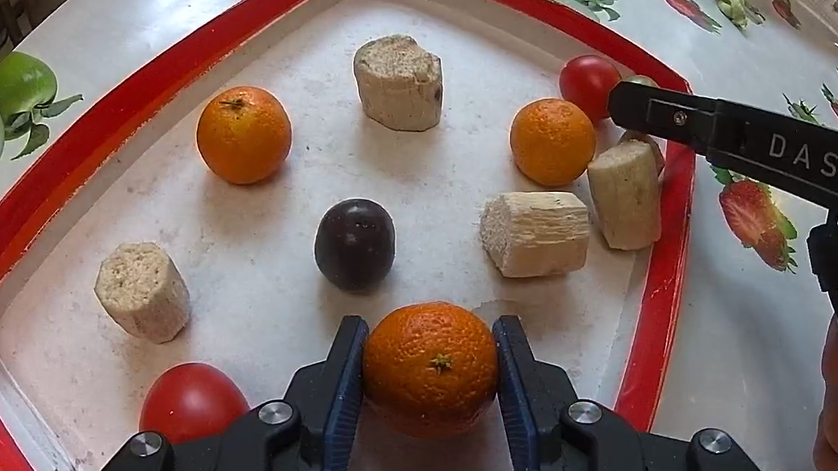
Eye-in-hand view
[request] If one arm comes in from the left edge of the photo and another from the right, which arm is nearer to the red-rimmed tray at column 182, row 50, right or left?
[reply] left
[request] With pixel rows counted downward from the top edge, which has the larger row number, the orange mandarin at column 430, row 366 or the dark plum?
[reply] the orange mandarin
